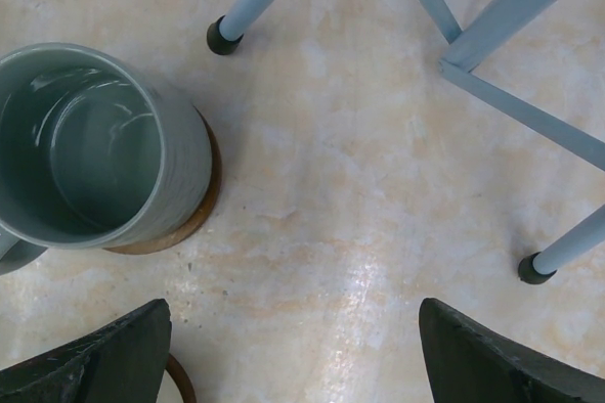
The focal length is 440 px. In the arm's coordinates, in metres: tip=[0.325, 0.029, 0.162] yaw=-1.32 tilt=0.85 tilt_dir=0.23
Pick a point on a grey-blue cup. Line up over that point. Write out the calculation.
Grey-blue cup: pixel (77, 142)
Where the gripper would land: (290, 273)
Error right in the image ≈ -0.131 m
Error up in the image ≈ 0.080 m
Image right, in the arm's axes = (cos(yaw), sin(yaw)) = (cos(-1.32), sin(-1.32)) = (0.248, -0.969)
Image up, in the arm's axes = (-sin(yaw), cos(yaw)) = (0.969, 0.248)
Move = error right * image right + error up * image up = -0.131 * (0.248, -0.969) + 0.080 * (0.969, 0.248) = (0.045, 0.147) m
New position = tip + move = (0.325, 0.029) + (0.045, 0.147) = (0.370, 0.176) m
Distance to move = sqrt(0.045^2 + 0.147^2) = 0.154 m
Already lined up (within 0.02 m)? 0.154 >= 0.02, so no
